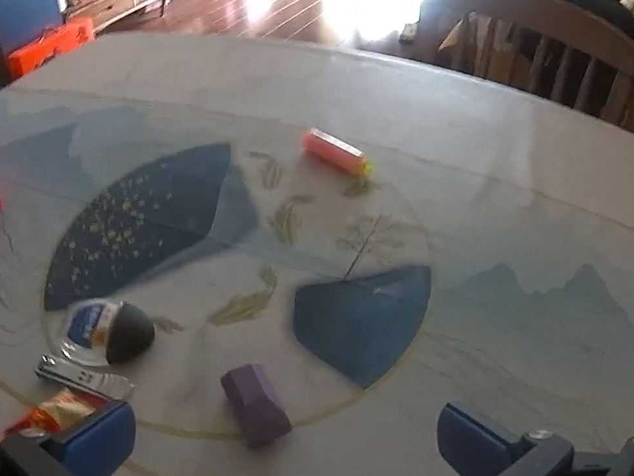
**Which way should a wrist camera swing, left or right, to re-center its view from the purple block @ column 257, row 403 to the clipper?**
left

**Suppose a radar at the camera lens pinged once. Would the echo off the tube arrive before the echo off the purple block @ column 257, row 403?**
no

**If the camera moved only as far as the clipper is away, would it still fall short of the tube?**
yes

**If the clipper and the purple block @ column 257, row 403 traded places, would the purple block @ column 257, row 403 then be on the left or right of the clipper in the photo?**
left

